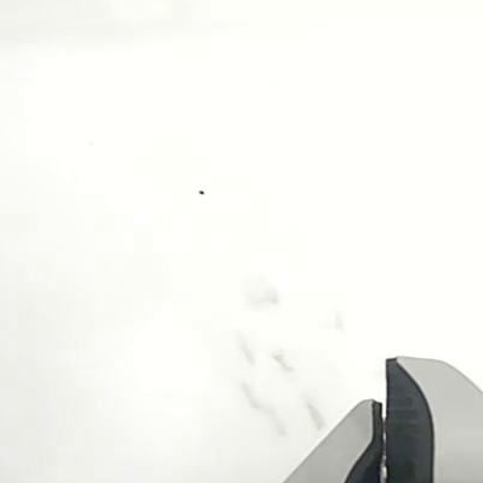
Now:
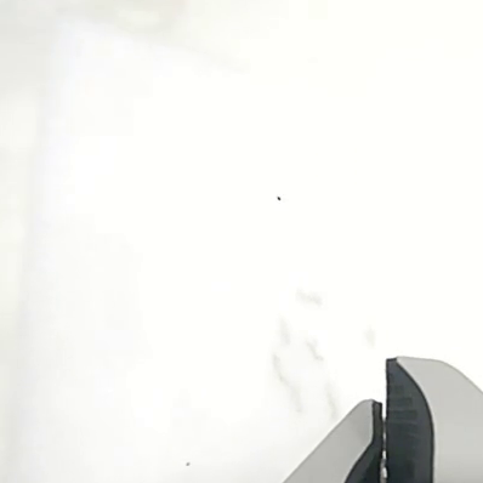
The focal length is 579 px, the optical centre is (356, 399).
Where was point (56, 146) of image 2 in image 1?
[41, 88]
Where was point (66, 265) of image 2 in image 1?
[49, 224]
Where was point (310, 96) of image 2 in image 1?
[331, 34]
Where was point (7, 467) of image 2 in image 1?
out of view
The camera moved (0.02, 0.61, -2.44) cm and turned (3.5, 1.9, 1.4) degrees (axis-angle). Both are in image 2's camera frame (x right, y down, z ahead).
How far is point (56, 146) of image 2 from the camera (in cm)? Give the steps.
Same point in image 1: (41, 88)
Lens distortion: too large to triangulate
Depth by eye ~ 21.1 cm
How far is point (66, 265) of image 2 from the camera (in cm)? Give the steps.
Same point in image 1: (49, 224)
Lens distortion: too large to triangulate
Depth by eye ~ 19.6 cm
